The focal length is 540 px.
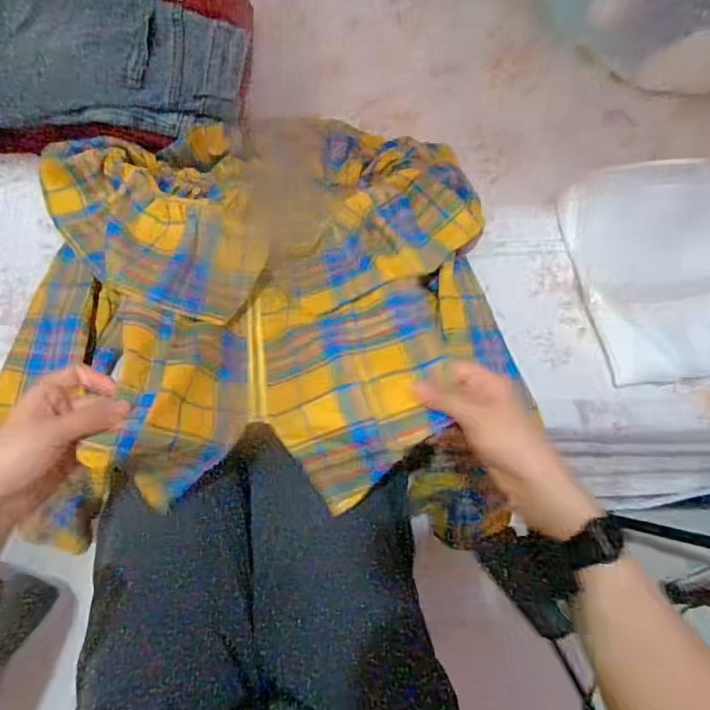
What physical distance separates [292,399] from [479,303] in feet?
0.79

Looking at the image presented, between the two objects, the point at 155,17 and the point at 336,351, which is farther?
the point at 155,17

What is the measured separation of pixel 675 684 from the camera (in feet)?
1.14

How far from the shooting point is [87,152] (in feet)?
1.77

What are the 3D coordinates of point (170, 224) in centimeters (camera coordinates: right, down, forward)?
(-17.8, -12.5, 49.9)

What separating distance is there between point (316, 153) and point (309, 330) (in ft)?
0.84

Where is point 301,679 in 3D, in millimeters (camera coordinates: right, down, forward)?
(-46, 268, 432)

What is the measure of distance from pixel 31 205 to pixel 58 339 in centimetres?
18.5

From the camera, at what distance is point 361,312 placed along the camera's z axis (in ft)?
1.64

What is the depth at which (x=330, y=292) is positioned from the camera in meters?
0.53

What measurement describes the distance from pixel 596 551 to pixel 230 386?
30.6 centimetres

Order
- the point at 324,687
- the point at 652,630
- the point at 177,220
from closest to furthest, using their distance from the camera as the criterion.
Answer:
1. the point at 652,630
2. the point at 324,687
3. the point at 177,220

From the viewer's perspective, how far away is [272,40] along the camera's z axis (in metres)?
0.70

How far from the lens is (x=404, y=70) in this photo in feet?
2.37

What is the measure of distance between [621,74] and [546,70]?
9.8 centimetres

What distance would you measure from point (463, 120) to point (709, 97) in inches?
12.22

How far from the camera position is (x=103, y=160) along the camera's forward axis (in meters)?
0.54

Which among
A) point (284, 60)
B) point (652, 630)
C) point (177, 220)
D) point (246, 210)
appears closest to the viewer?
point (652, 630)

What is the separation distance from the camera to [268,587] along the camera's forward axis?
45.7 cm

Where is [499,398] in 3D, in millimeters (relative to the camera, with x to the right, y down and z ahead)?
(103, 33, 417)

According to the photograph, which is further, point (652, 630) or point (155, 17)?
point (155, 17)

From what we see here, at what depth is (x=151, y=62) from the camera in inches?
23.01

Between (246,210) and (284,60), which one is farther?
(284,60)
